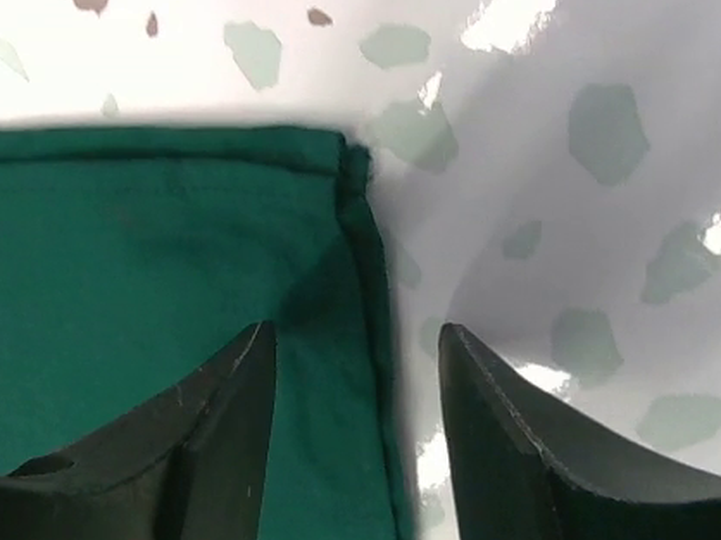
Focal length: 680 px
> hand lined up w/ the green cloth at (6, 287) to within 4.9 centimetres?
No
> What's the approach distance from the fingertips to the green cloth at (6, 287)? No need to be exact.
3 centimetres
